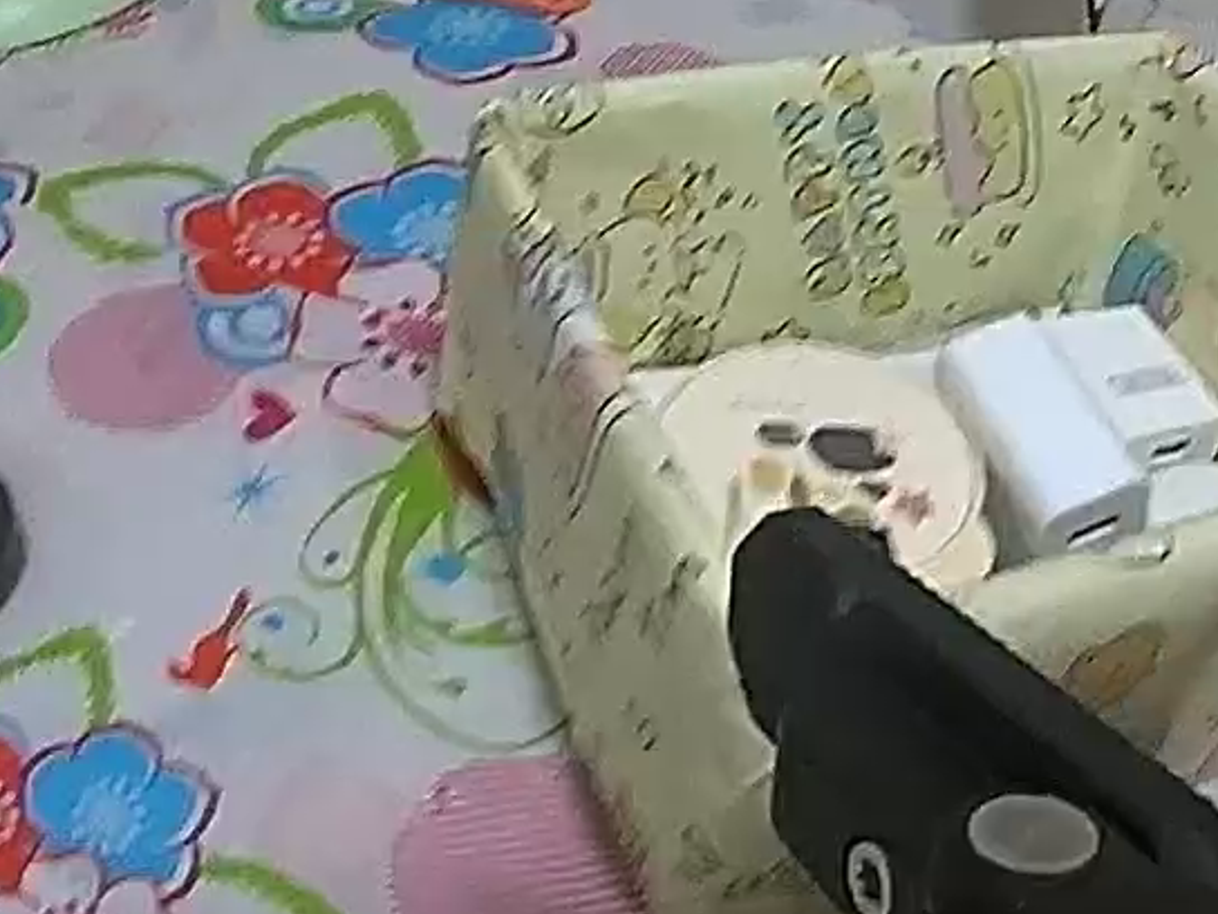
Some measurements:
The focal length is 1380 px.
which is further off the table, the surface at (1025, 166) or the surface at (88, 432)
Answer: The one that's higher is the surface at (1025, 166).
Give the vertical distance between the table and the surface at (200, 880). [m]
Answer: Measured up from the table, the surface at (200, 880) is at 0.000 meters.
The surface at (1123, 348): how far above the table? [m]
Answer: The surface at (1123, 348) is 0.034 meters above the table.
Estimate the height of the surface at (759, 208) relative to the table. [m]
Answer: Measured up from the table, the surface at (759, 208) is at 0.068 meters.
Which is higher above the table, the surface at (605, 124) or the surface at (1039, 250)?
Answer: The one that's higher is the surface at (605, 124).
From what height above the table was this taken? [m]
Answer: The camera is 0.244 meters above the table.
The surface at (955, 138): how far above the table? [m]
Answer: The surface at (955, 138) is 0.079 meters above the table.
